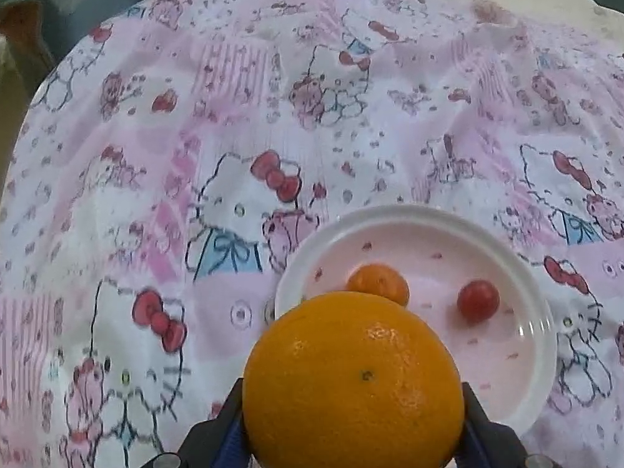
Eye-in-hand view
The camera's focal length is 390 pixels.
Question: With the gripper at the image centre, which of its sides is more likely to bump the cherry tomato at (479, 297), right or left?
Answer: right

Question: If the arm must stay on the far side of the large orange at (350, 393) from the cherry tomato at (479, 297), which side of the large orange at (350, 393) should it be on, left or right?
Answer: left

